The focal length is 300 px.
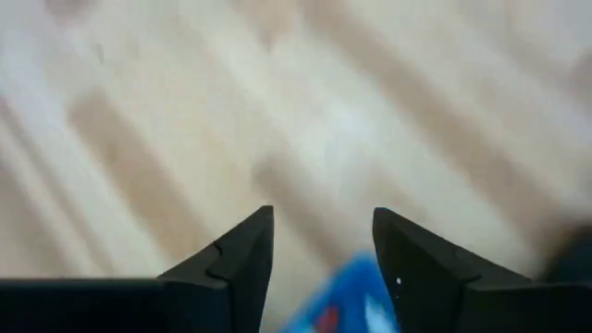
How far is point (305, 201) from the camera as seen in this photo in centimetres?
23.9

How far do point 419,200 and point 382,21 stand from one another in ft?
0.53

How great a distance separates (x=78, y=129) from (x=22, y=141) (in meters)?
0.05

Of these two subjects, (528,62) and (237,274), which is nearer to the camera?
(237,274)

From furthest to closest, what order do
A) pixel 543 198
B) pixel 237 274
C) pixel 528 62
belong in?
1. pixel 528 62
2. pixel 543 198
3. pixel 237 274

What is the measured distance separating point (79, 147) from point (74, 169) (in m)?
0.02

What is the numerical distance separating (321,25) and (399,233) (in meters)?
0.24

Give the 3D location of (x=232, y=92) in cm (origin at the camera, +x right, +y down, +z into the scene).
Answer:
(-5.5, -6.6, 26.0)

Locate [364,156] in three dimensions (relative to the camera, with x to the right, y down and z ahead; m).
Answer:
(0.056, -0.010, 0.245)

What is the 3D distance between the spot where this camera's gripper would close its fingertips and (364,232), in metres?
0.14

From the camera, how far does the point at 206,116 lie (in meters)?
0.26

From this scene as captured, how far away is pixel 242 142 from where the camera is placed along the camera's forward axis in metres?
0.25

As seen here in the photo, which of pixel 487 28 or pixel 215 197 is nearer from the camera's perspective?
pixel 215 197

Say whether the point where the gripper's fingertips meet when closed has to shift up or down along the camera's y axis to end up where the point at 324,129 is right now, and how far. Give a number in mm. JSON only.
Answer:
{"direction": "up", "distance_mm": 51}

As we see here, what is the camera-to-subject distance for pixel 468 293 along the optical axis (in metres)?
0.06

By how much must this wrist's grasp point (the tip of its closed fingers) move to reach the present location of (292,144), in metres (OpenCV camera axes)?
(-0.014, -0.038, 0.140)

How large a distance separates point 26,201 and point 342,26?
30.8cm

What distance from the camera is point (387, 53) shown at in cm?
26.3

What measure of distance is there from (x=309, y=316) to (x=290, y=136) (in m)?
0.14

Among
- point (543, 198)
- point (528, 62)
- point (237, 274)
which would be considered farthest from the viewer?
point (528, 62)

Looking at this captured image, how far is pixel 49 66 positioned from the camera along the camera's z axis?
10.64 inches

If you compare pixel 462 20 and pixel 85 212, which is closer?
pixel 85 212

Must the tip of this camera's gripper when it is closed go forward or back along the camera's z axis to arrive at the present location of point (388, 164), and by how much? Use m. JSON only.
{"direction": "forward", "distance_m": 0.134}

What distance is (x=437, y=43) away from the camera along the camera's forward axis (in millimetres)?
263

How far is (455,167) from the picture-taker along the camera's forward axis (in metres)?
0.24

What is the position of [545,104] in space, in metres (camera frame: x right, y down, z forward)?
(0.209, -0.053, 0.249)

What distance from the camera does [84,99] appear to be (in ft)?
0.86
